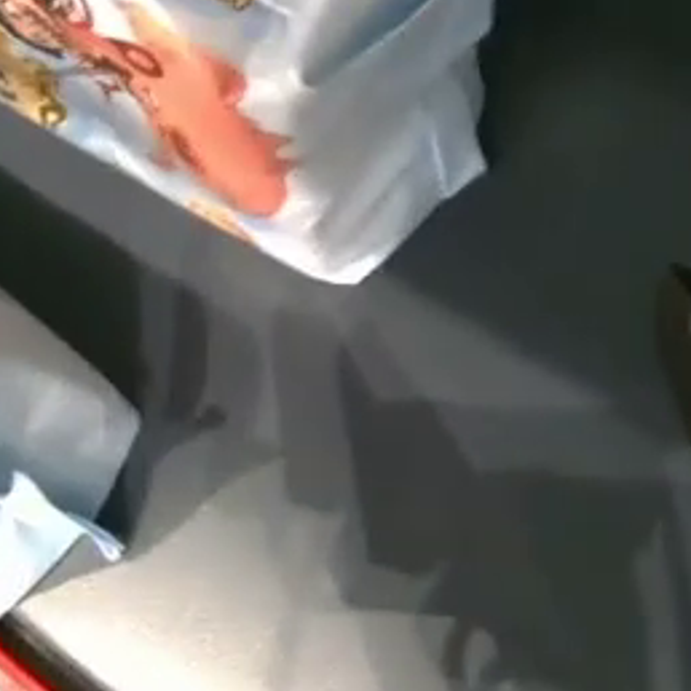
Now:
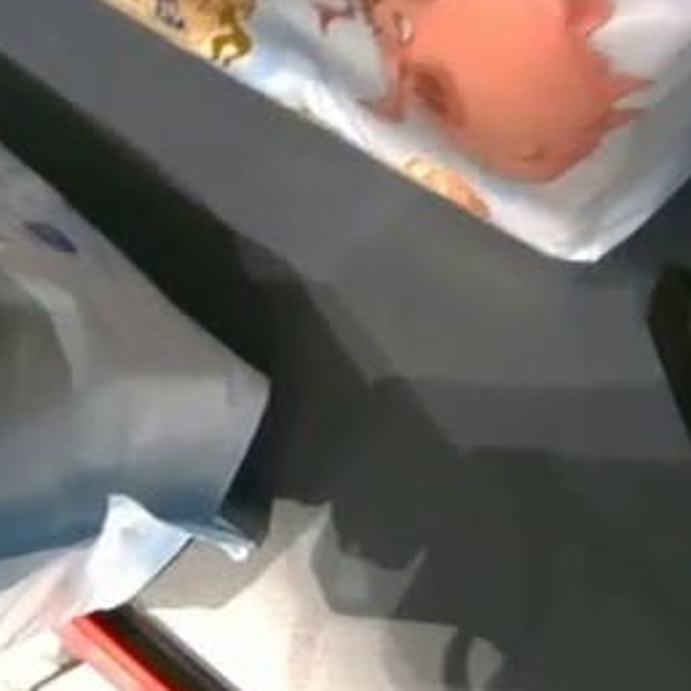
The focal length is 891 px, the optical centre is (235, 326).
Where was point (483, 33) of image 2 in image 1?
[192, 103]
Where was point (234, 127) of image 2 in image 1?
[79, 180]
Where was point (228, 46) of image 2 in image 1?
[51, 113]
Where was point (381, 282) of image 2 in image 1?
[192, 304]
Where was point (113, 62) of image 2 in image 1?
out of view
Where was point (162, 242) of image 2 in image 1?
[20, 277]
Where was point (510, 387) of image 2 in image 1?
[289, 385]
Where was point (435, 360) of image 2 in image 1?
[232, 366]
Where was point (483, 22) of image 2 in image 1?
[189, 96]
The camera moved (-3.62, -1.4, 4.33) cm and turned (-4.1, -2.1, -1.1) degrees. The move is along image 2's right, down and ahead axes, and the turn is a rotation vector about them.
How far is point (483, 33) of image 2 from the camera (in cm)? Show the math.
Match in image 1: (192, 103)
Lens distortion: small
Without the rotation = (192, 103) rotated by (4.1, 2.1, 1.1) degrees = (229, 34)
Parallax in x = 229 - 483 = -254 px
Pixels from centre = 229 - 235 = -6 px
Depth = (focal length * move right - pixels from centre * move ahead) / parallax = (891 * (-3.62) - (-6) * 4.33) / (-254) = (-3225.42 - (-25.98)) / (-254) = -3199.44 / (-254) = 12.6 cm
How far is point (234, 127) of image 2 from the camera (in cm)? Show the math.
Match in image 1: (79, 180)
Lens distortion: small
Without the rotation = (79, 180) rotated by (4.1, 2.1, 1.1) degrees = (114, 112)
Parallax in x = 114 - 234 = -120 px
Pixels from centre = 114 - 235 = -121 px
Depth = (focal length * move right - pixels from centre * move ahead) / parallax = (891 * (-3.62) - (-121) * 4.33) / (-120) = (-3225.42 - (-523.93)) / (-120) = -2701.49 / (-120) = 22.5 cm
